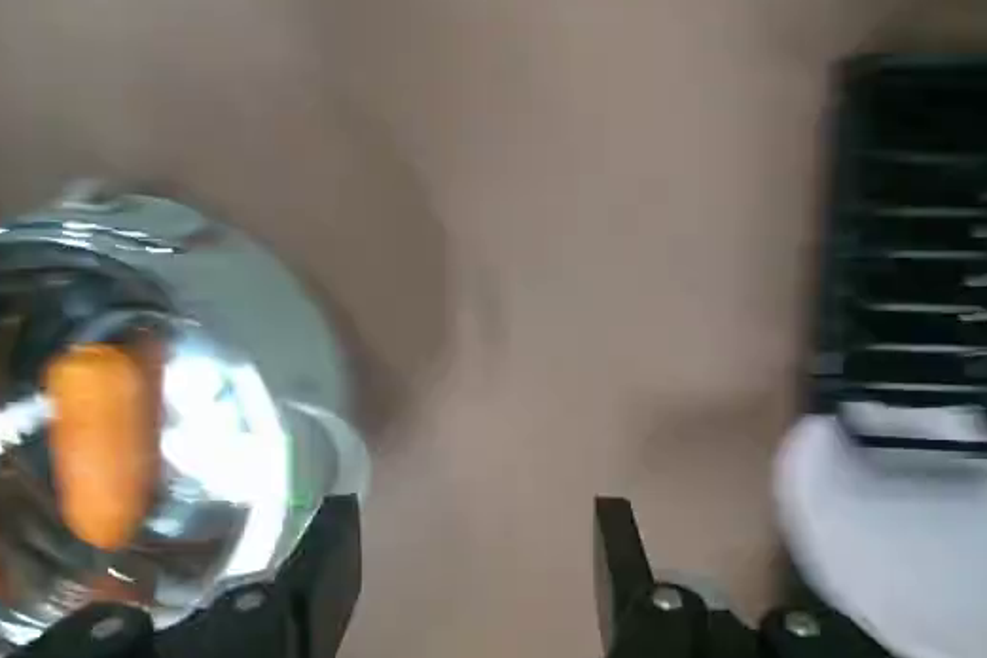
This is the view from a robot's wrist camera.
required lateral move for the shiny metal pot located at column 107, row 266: left
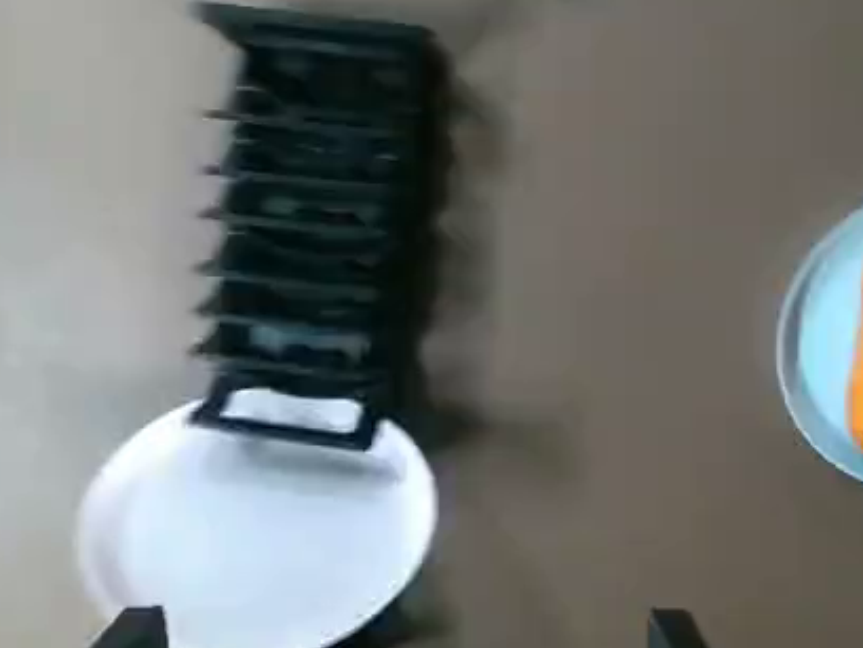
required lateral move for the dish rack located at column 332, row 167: left
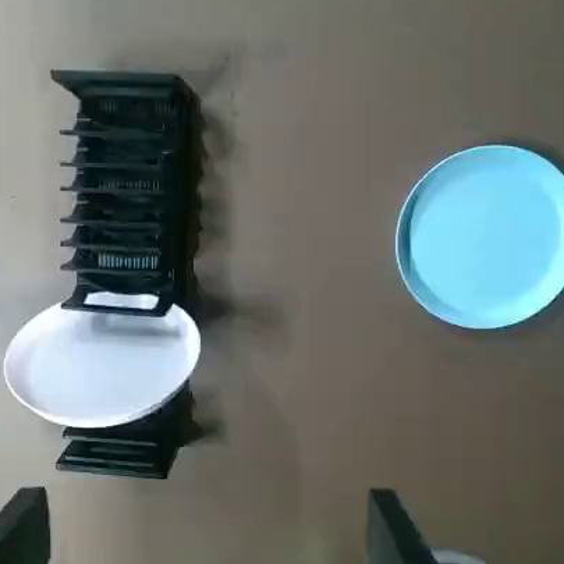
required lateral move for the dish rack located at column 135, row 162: left
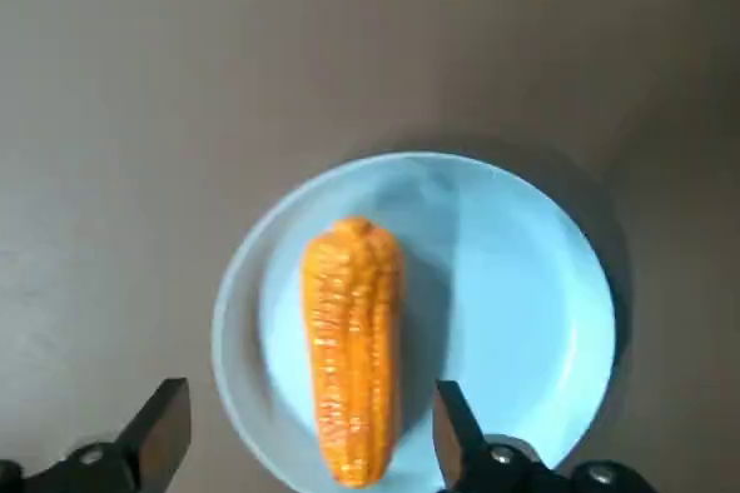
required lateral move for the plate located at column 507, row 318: right
